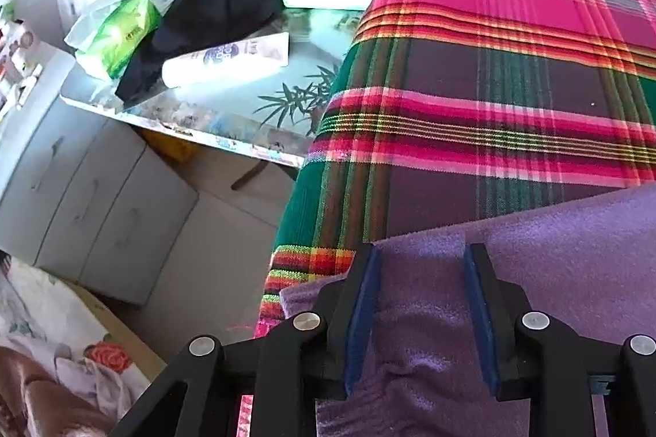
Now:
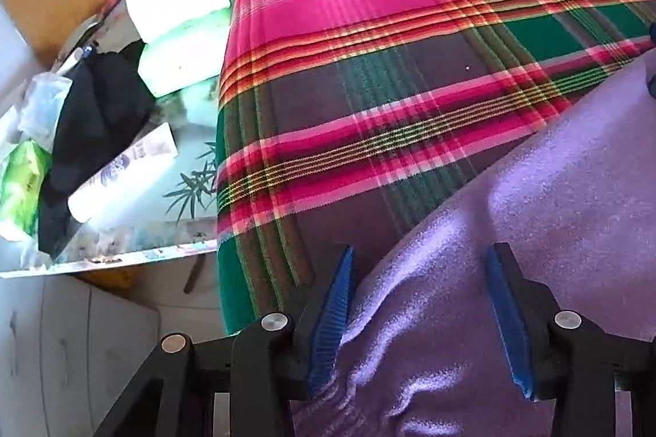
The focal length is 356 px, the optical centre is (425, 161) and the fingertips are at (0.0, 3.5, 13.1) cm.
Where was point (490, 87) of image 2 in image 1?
[606, 130]
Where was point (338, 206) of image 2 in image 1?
[433, 176]
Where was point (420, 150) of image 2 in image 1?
[524, 159]
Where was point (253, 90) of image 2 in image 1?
[393, 40]
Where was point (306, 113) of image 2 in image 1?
[435, 81]
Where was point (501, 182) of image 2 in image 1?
[578, 218]
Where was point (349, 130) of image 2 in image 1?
[468, 114]
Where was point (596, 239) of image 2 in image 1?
[637, 306]
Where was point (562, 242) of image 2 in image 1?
[608, 295]
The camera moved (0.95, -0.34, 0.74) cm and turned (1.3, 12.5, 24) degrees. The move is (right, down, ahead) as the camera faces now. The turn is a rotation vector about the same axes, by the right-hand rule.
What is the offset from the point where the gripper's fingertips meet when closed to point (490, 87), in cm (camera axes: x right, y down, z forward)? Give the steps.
In image 1: (606, 130)
Lens distortion: too large to triangulate
Depth by eye ≈ 17.0 cm
Right of the camera = (x − centre x) × depth / focal length = (490 − 425) × 17.0 / 356 = 3.1 cm
Down from the camera = (y − centre y) × depth / focal length = (87 − 161) × 17.0 / 356 = -3.5 cm
Offset = (right, down, depth) − fingertips = (3.1, -3.5, 17.0) − (0.0, 3.5, 13.1) = (3.1, -7.0, 3.9) cm
Would the fingertips close on that exact spot? no
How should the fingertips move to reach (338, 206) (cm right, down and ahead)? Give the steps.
In image 1: (433, 176)
Lens distortion: too large to triangulate
Depth by eye ≈ 13.6 cm
Right of the camera = (x − centre x) × depth / focal length = (338 − 425) × 13.6 / 356 = -3.3 cm
Down from the camera = (y − centre y) × depth / focal length = (206 − 161) × 13.6 / 356 = 1.7 cm
Offset = (right, down, depth) − fingertips = (-3.3, 1.7, 13.6) − (0.0, 3.5, 13.1) = (-3.3, -1.8, 0.5) cm
Would the fingertips close on that exact spot? maybe
